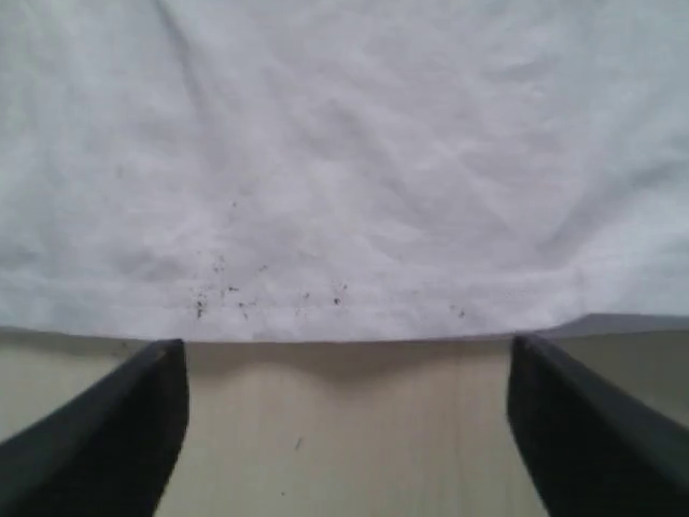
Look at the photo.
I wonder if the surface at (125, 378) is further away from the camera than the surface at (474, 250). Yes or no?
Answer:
No.
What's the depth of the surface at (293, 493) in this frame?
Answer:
About 180 millimeters.
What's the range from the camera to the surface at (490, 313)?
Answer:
About 181 millimeters.
